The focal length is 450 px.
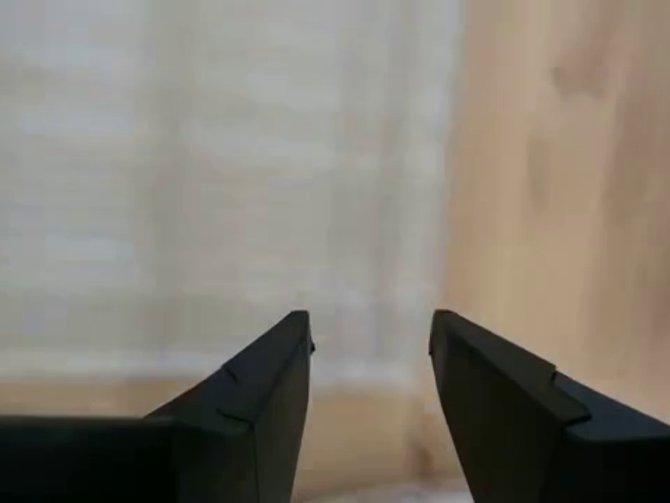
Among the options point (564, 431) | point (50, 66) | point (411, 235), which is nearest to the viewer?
point (564, 431)

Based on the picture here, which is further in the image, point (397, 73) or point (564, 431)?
point (397, 73)

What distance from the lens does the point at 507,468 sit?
7.0cm

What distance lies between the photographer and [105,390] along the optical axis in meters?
0.175

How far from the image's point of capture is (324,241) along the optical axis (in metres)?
0.195

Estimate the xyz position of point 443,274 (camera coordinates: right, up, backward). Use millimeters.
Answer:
(50, -11, -213)

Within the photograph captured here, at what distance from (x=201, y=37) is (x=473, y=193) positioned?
0.135m

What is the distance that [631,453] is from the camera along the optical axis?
45 millimetres

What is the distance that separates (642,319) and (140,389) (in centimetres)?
25.9

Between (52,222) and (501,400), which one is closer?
(501,400)

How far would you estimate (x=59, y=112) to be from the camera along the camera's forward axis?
16.1 cm

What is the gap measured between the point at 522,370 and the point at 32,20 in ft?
0.621

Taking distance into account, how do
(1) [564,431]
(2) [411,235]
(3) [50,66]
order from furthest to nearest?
(2) [411,235], (3) [50,66], (1) [564,431]

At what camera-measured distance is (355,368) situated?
205 millimetres

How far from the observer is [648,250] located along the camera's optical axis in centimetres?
24.8

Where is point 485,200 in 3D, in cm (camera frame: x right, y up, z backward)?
(7.0, 2.4, -21.6)

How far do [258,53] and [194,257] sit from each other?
8.5 cm

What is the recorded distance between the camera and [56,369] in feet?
0.553

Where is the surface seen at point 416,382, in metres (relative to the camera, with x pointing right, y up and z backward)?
(0.038, -0.062, -0.215)

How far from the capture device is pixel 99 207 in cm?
16.8

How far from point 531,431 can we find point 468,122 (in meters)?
0.172

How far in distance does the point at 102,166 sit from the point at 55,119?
23 mm

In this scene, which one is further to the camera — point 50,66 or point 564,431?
point 50,66
